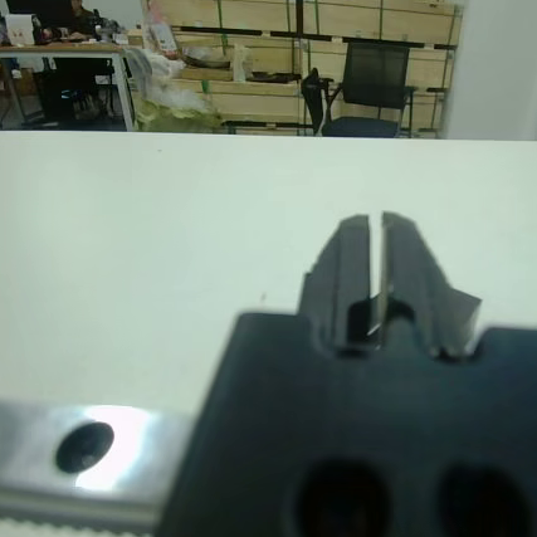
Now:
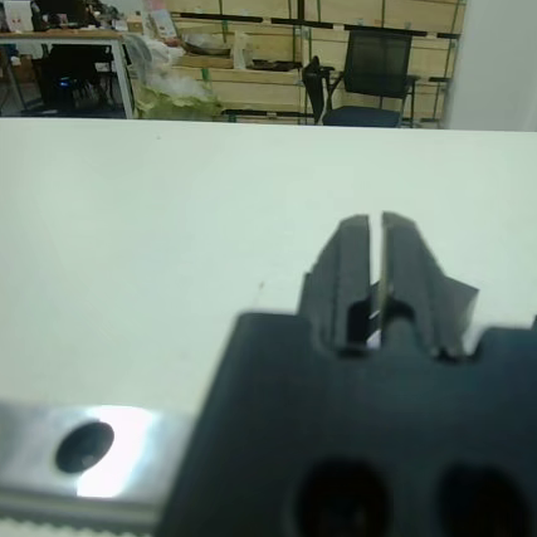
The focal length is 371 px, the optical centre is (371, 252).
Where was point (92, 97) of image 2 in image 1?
[92, 109]
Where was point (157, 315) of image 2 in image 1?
[156, 328]
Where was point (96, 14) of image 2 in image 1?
[97, 28]
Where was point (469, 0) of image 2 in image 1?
[465, 12]
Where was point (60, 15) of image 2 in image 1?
[62, 29]
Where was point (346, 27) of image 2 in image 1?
[344, 39]
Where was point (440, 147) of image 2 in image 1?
[439, 157]
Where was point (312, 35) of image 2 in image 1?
[311, 48]
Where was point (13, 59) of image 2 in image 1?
[14, 73]
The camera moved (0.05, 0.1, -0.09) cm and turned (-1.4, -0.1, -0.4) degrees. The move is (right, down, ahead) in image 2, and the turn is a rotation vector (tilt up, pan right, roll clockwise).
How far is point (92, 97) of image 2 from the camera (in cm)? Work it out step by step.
Match in image 1: (92, 109)
Lens distortion: small
Without the rotation = (92, 109) rotated by (1.4, 0.1, 0.4) degrees = (91, 97)
Disparity in x = 91 − 92 = -1 px, too small to triangulate
Depth ≈ 292.2 cm
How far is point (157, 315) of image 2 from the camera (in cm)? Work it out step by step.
Match in image 1: (156, 328)
Lens distortion: small
Without the rotation = (156, 328) rotated by (1.4, 0.1, 0.4) degrees = (157, 317)
Disparity in y = 317 − 315 = 2 px, too small to triangulate
Depth ≈ 22.4 cm
